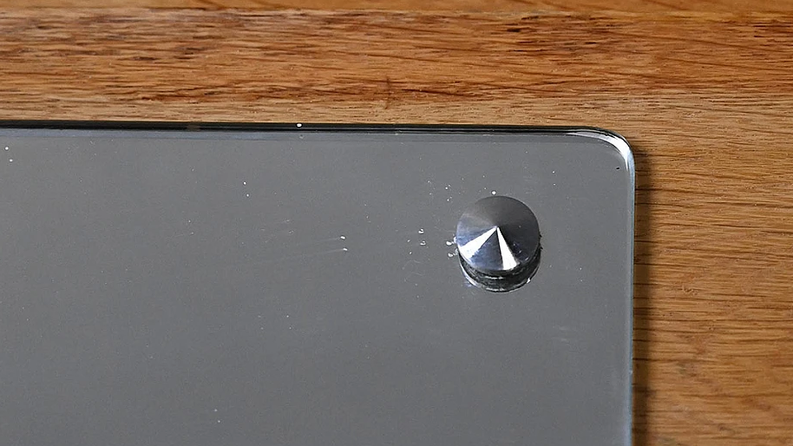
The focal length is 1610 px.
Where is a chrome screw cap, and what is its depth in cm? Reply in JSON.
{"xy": [499, 243], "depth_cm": 28.2}
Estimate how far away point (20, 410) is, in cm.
28.1
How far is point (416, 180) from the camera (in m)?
0.29
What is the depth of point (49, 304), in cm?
28.3
